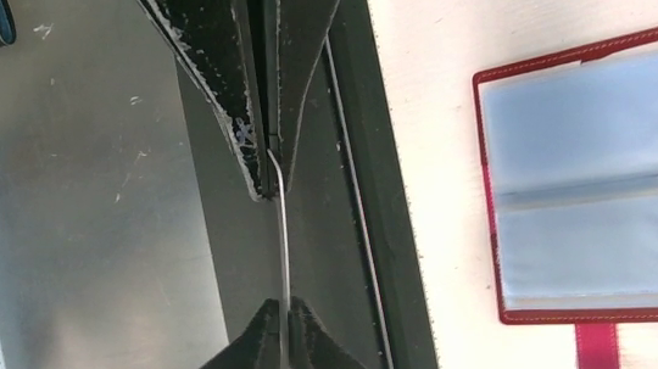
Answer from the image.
(1) Estimate the straight-line distance from the gripper tips to the card holder at column 578, row 123.
(1) 10.2 cm (2) 48.5 cm (3) 22.2 cm (4) 4.7 cm
Solution: (3) 22.2 cm
